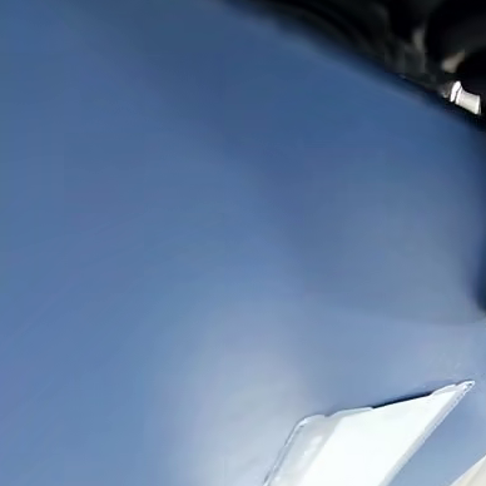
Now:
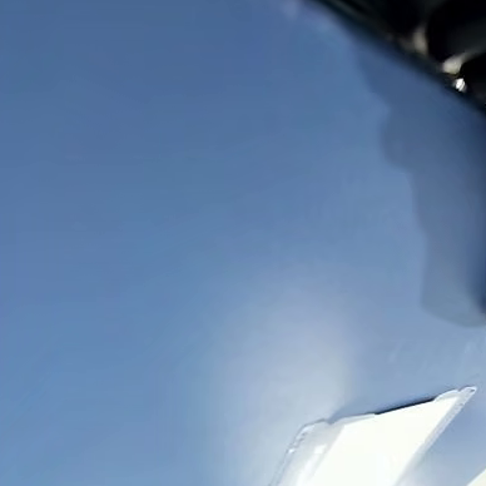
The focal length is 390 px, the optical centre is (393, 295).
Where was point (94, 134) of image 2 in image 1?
out of view
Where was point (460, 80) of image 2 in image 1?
moved
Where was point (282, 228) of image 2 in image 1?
out of view
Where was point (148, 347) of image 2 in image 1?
out of view
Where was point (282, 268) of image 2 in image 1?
out of view
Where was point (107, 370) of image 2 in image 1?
out of view
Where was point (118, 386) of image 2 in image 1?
out of view
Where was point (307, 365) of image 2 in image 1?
out of view
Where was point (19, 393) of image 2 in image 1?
out of view
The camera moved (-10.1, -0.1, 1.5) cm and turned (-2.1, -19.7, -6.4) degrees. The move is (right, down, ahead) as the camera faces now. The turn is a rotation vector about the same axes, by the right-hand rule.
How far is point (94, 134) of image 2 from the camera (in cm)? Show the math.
In image 1: out of view, so can't triangulate
Depth: about 4.9 cm
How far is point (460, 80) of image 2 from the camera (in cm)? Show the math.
In image 1: it moved, so can't triangulate
Depth: about 7.2 cm
